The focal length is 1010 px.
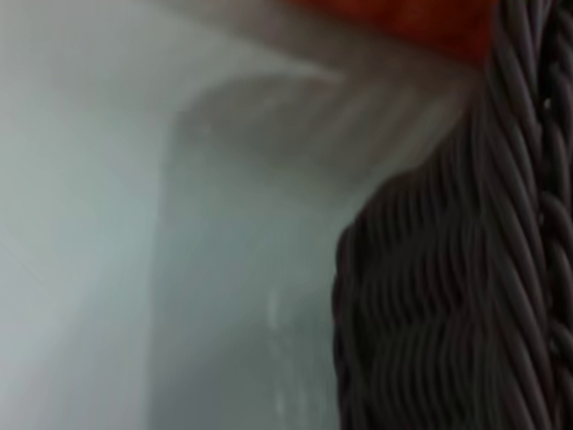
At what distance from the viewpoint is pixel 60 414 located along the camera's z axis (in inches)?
9.93

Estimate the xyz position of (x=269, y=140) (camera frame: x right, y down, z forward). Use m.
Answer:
(-0.005, -0.022, 0.300)

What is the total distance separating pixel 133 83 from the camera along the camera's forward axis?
0.971 feet

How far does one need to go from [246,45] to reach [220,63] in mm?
11

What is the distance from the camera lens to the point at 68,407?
0.254 m

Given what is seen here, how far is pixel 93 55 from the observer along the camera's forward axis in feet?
0.972

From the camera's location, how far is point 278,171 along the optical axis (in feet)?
0.973

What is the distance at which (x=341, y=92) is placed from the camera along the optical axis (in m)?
0.313

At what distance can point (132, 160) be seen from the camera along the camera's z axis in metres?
0.285

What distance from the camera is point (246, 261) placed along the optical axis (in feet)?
0.925

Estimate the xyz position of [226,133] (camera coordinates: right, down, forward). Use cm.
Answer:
(-1.8, -2.4, 29.7)

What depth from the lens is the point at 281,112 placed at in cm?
30.5

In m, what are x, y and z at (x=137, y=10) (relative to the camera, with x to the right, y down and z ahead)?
(-0.046, -0.062, 0.307)
